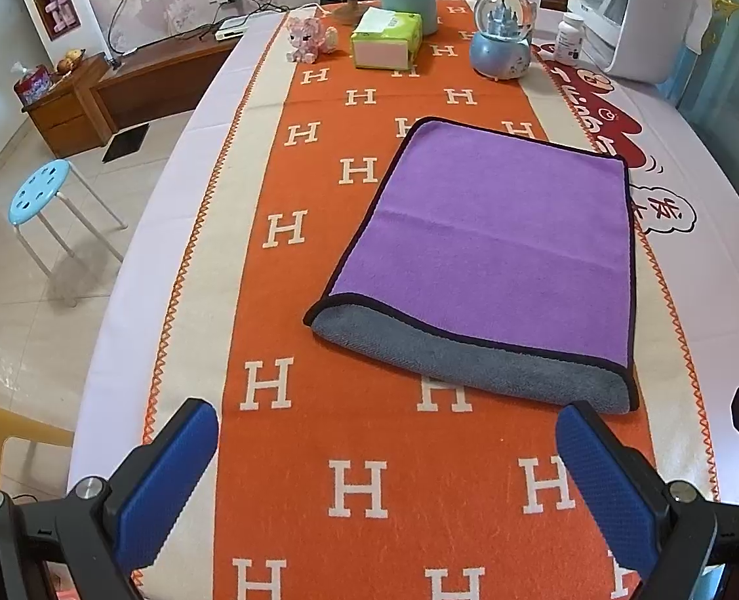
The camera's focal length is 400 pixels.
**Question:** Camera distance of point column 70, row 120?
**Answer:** ~1734 millimeters

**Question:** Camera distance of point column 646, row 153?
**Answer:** ~466 millimeters

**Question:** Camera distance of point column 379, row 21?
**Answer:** ~572 millimeters

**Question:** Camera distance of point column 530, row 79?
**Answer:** ~569 millimeters

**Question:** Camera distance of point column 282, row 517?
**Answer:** ~278 millimeters

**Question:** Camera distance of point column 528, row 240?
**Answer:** ~390 millimeters

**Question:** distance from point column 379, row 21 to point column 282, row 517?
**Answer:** ~715 millimeters

